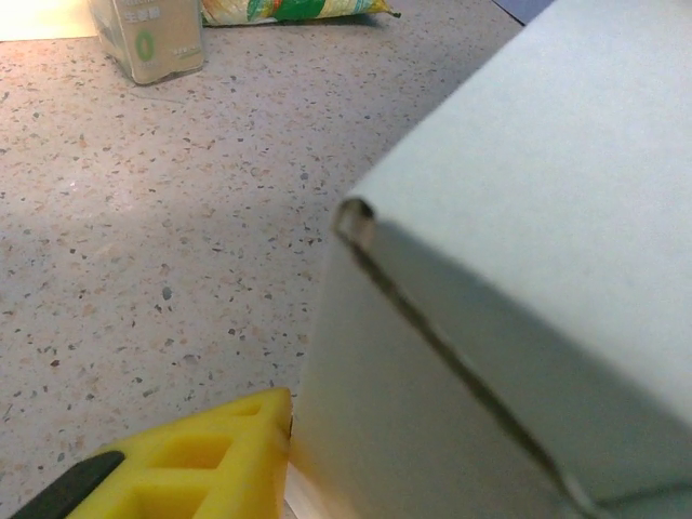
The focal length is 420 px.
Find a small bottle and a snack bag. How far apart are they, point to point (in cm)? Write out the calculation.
Small bottle: pixel (152, 37), depth ~ 20.3 cm
Snack bag: pixel (227, 15), depth ~ 25.7 cm
Gap across the image ~ 4.7 cm
Depth gap = 25.7 - 20.3 = 5.4 cm
Distance = sqrt(gap across the image**2 + depth gap**2) = sqrt(4.7**2 + 5.4**2) = 7.2 cm
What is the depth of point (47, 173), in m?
0.181
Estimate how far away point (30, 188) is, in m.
0.175
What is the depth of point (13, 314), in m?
0.145
